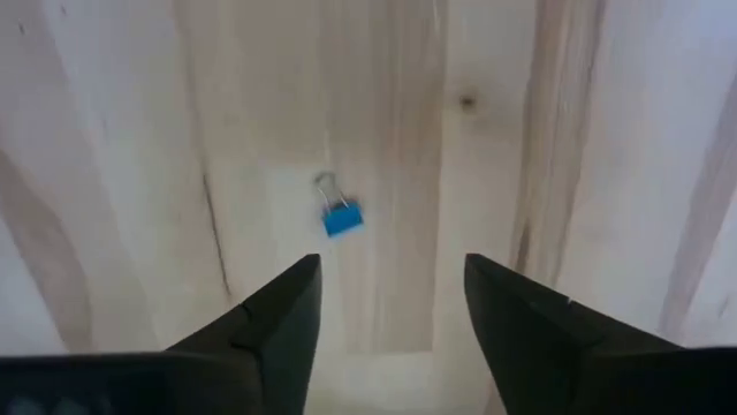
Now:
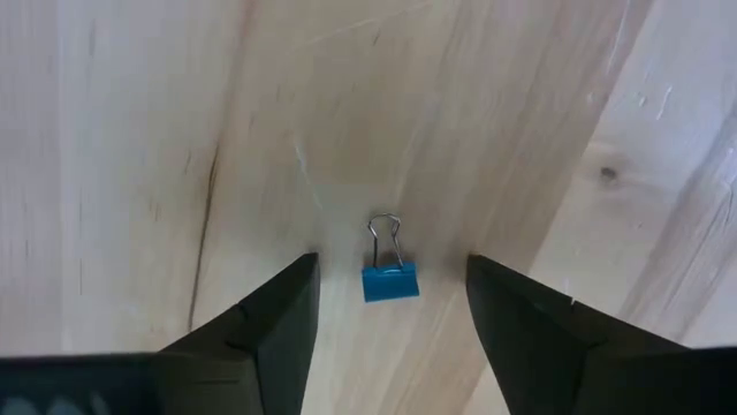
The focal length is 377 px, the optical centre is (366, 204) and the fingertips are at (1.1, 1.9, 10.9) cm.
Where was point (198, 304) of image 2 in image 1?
[227, 273]
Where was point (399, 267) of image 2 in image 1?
[344, 207]
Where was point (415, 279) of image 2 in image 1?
[355, 212]
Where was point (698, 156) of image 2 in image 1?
[526, 70]
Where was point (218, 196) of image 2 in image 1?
[215, 195]
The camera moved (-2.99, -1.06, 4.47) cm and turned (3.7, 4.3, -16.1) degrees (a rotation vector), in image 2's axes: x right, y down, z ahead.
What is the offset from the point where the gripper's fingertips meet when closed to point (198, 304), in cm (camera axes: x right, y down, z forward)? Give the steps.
Same point in image 1: (227, 273)
Lens distortion: small
Without the rotation = (227, 273) rotated by (-3.7, -4.3, 16.1) degrees = (175, 253)
Parallax in y = 253 - 304 = -51 px
Pixels from centre = 253 - 204 = 49 px
Depth = (focal length * move down - pixels from centre * move ahead) / parallax = (377 * (-1.06) - 49 * 4.47) / (-51) = (-399.62 - 219.03) / (-51) = -618.65 / (-51) = 12.1 cm
Right of the camera = (x - centre x) * depth / focal length = (198 - 366) * 12.1 / 377 = -5.4 cm
Down from the camera = (y - centre y) * depth / focal length = (304 - 204) * 12.1 / 377 = 3.2 cm
Offset = (right, down, depth) - fingertips = (-5.4, 3.2, 12.1) - (1.1, 1.9, 10.9) = (-6.5, 1.3, 1.2) cm
Between the fingers? no
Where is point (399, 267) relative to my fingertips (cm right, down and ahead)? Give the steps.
Same point in image 1: (344, 207)
Lens distortion: small
Without the rotation = (344, 207) rotated by (-3.7, -4.3, 16.1) degrees = (312, 221)
Parallax in x = 312 - 399 = -87 px
Pixels from centre = 312 - 366 = -54 px
Depth = (focal length * move right - pixels from centre * move ahead) / parallax = (377 * (-2.99) - (-54) * 4.47) / (-87) = (-1127.23 - (-241.38)) / (-87) = -885.85 / (-87) = 10.2 cm
Right of the camera = (x - centre x) * depth / focal length = (399 - 366) * 10.2 / 377 = 0.9 cm
Down from the camera = (y - centre y) * depth / focal length = (267 - 204) * 10.2 / 377 = 1.7 cm
Offset = (right, down, depth) - fingertips = (0.9, 1.7, 10.2) - (1.1, 1.9, 10.9) = (-0.2, -0.2, -0.7) cm
Between the fingers? yes
